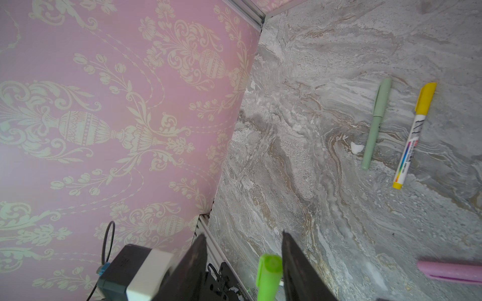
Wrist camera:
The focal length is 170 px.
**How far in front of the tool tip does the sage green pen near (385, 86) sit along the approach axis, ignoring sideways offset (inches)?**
8 inches

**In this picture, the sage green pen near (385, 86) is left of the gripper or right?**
Right

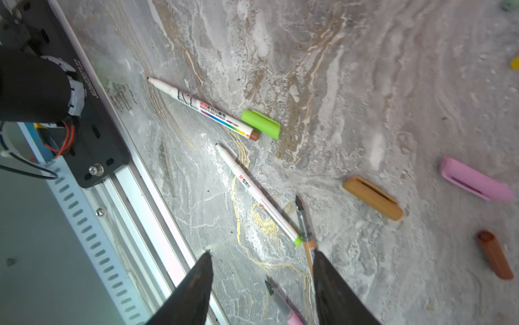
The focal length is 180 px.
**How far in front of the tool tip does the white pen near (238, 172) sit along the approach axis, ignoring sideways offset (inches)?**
4 inches

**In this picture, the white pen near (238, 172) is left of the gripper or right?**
Left

